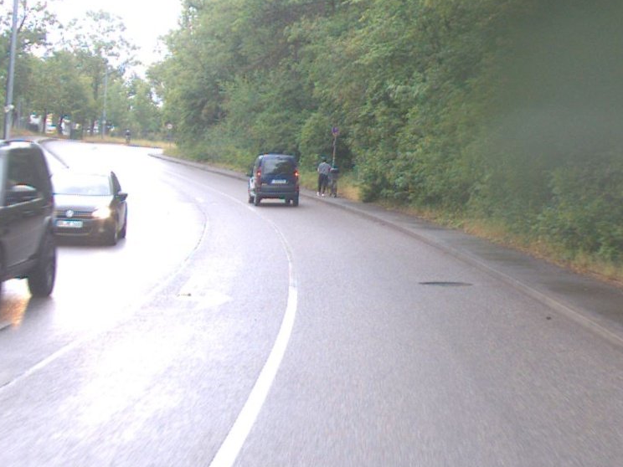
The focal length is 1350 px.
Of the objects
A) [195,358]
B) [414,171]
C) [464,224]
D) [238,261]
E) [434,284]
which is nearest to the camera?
[195,358]

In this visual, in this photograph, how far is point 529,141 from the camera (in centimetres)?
2581

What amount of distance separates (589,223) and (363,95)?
27288 millimetres

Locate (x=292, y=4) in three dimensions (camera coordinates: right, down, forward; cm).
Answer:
(-102, -1183, 7334)

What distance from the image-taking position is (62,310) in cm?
1604

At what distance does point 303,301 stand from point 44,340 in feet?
15.7

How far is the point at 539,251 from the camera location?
25329mm

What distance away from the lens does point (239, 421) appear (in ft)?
29.3

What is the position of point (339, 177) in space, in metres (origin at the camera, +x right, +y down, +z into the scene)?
(1.17, -2.24, 56.29)

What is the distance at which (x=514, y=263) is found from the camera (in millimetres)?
22934

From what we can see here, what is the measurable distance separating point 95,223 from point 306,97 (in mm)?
48062

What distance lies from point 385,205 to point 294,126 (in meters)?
25.6

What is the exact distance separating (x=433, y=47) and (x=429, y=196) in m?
7.78

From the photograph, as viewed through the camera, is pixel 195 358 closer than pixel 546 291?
Yes

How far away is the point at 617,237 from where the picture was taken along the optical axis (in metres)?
21.1

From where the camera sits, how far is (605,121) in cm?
2394

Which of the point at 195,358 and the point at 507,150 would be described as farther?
the point at 507,150

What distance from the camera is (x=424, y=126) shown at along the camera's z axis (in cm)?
3738

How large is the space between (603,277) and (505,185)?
42.7 feet

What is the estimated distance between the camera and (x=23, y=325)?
14588 mm

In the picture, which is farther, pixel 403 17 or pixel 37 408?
pixel 403 17

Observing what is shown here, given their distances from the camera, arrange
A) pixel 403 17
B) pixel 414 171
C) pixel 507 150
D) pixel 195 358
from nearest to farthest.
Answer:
pixel 195 358 < pixel 507 150 < pixel 414 171 < pixel 403 17

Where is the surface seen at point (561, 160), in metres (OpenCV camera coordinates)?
(5.24, -1.46, 27.98)
